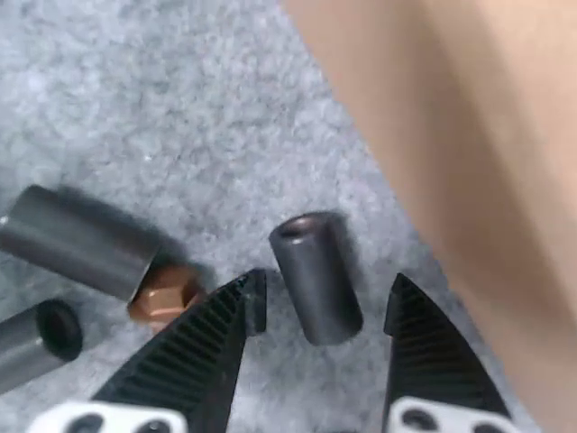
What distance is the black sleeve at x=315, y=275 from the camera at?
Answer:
10.8 centimetres.
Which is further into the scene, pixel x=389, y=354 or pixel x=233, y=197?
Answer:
Pixel x=389, y=354.
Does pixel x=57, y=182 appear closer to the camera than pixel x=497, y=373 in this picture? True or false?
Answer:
True.
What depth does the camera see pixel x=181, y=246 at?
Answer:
11.7 centimetres.
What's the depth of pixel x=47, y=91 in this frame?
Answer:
10.1 centimetres.
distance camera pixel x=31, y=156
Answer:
10.5 centimetres.
